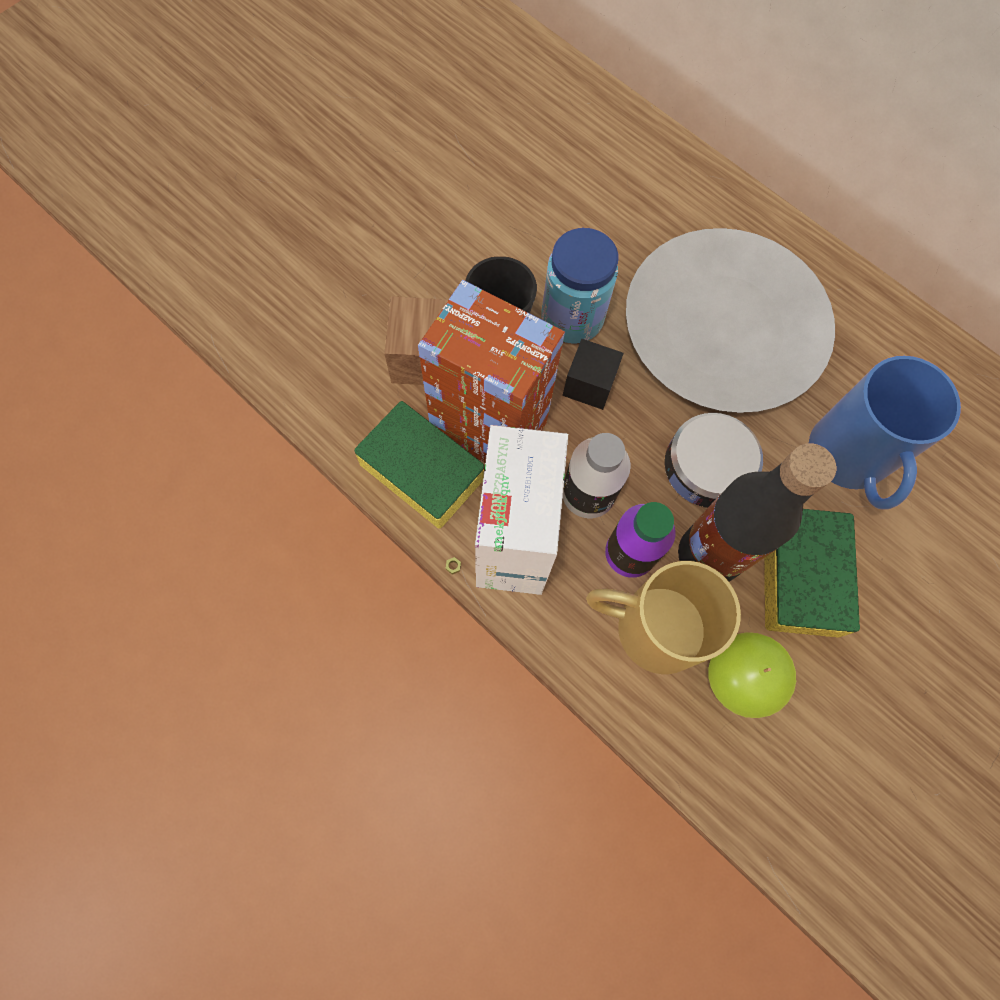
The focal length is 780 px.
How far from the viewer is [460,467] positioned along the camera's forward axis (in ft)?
2.283

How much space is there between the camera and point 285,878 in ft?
4.614

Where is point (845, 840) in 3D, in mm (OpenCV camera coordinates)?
(286, 281, 641)

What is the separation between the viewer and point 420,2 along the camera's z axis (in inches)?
36.09

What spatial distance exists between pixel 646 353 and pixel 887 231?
0.392 metres

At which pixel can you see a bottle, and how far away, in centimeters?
[640, 539], 62.5 centimeters

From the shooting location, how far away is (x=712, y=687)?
2.122ft

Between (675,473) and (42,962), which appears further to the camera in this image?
(42,962)

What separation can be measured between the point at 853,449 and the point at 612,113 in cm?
47.2

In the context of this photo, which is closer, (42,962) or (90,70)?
(90,70)

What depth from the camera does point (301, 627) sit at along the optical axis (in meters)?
1.548

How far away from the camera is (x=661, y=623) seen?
68.9 cm

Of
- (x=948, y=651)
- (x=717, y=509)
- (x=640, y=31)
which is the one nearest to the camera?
(x=717, y=509)

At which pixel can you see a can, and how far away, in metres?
(710, 456), 0.707 metres

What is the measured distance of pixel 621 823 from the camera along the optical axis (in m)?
1.450

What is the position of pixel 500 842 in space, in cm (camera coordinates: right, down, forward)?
(0.1, 63.4, 143.4)

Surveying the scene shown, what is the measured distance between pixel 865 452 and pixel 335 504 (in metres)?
1.167

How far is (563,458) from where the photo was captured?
58.0cm

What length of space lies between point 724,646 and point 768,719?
0.414ft
